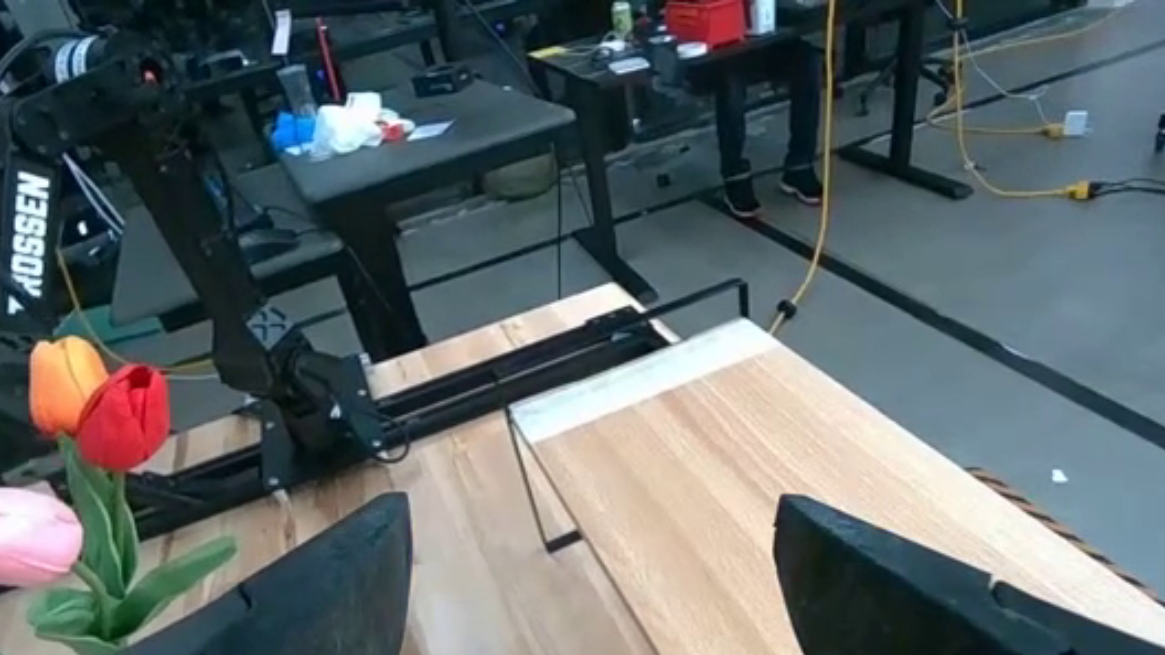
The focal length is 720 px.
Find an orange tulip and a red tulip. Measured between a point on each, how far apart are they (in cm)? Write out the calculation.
Orange tulip: at (65, 364), depth ≈ 30.2 cm
Red tulip: at (122, 428), depth ≈ 28.1 cm
Offset across the image ≈ 4.6 cm
Depth offset = 30.2 - 28.1 = 2.1 cm
Distance = √(offset across the image² + depth offset²) = √(4.6² + 2.1²) = 5.1 cm
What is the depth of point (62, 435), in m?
0.303
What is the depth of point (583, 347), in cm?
82.3
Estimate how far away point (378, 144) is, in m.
1.244
